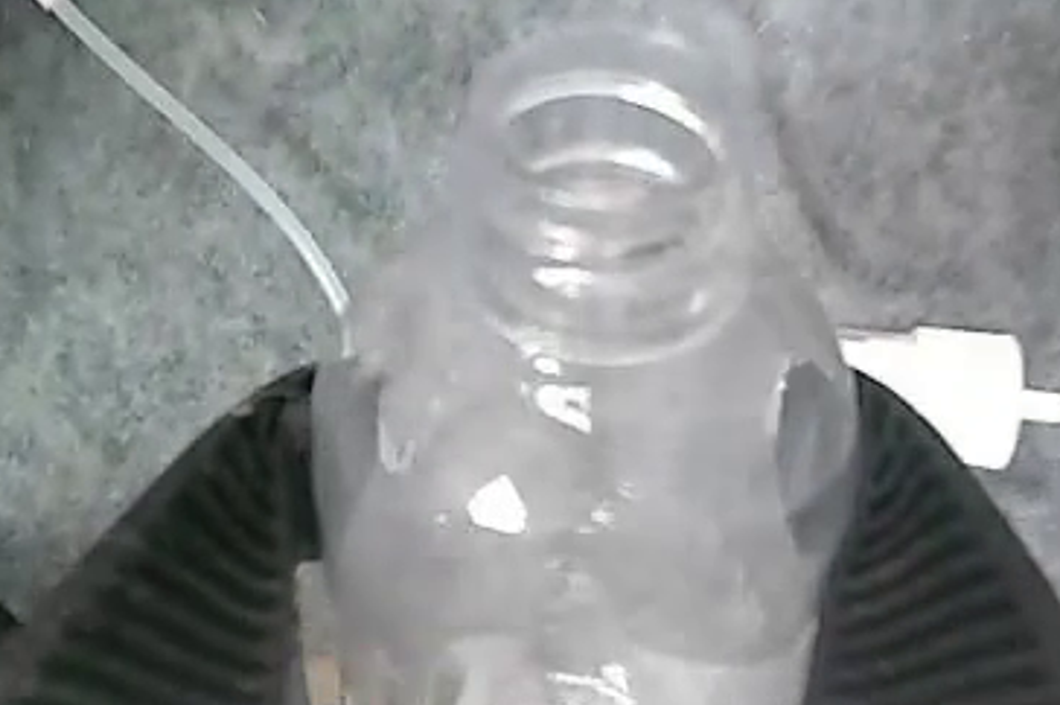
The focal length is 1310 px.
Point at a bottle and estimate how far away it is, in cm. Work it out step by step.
Pixel: (516, 700)
Edge pixels: (315, 455), (851, 455)
Span in pixels = 851 − 315 = 536 px
True span ≈ 4.7 cm
Distance = focal length × true span / span in pixels = 1310 × 4.7 / 536 = 11.5 cm
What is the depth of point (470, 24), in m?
0.221
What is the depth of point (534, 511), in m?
0.108
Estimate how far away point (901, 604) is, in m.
0.100
